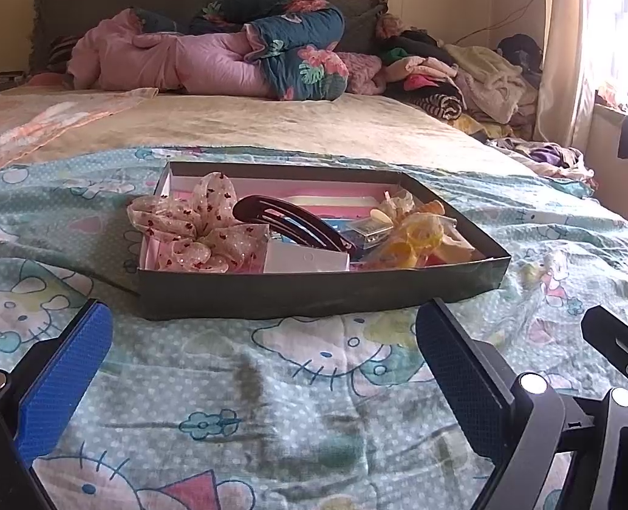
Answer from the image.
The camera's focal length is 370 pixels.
[request] Estimate the real-world distance between point <464, 263> and point <180, 356>. Measure in inches.
[reply] approx. 8.5 in
[request] What distance separates point <187, 391> from the camera? Measure in inches.
[reply] approx. 7.4 in
[request] dist point <87, 264> to point <187, 391>? Measure in inches.
[reply] approx. 5.5 in
